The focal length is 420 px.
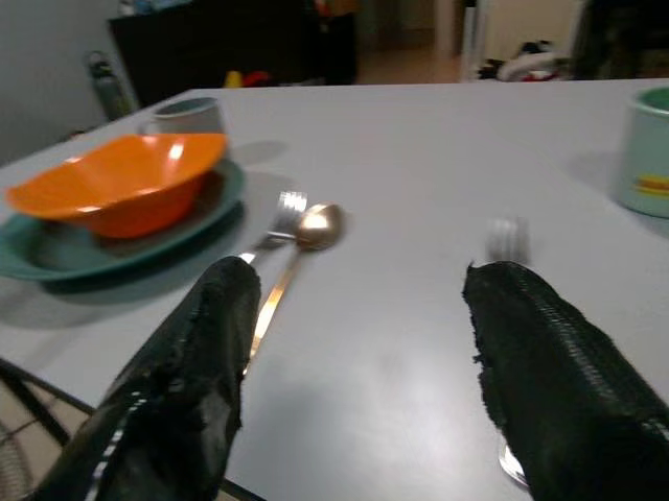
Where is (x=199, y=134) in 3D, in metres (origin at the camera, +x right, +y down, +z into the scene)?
(-0.138, -0.116, 0.435)

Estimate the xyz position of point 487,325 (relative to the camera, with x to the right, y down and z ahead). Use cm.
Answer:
(3.1, 1.6, 8.7)

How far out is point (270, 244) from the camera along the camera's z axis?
356 mm

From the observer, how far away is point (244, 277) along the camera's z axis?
97mm

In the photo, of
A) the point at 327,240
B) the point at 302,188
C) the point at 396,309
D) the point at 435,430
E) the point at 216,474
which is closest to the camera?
the point at 216,474

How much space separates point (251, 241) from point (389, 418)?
20.3 centimetres

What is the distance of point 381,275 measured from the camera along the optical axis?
1.015 ft

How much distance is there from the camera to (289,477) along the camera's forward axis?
200 millimetres

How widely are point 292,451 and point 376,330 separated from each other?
0.289ft

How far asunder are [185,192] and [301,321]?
168mm

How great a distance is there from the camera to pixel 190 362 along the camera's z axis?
0.06 metres

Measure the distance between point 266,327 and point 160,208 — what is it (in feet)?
0.51

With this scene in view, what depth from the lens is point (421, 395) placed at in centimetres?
22.4

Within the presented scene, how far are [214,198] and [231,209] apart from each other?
20 mm

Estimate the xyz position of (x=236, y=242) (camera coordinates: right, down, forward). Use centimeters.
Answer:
(-8.5, -0.4, 37.0)

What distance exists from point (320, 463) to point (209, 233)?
0.24 metres

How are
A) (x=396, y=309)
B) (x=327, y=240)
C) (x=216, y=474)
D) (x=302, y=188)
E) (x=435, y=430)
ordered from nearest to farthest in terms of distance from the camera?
1. (x=216, y=474)
2. (x=435, y=430)
3. (x=396, y=309)
4. (x=327, y=240)
5. (x=302, y=188)

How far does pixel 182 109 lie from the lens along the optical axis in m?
0.52

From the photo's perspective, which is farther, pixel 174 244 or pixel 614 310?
pixel 174 244

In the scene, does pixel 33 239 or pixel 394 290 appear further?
pixel 33 239

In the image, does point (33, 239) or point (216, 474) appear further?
point (33, 239)

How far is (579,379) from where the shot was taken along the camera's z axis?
0.06 metres

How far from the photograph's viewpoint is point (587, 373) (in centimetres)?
6.2
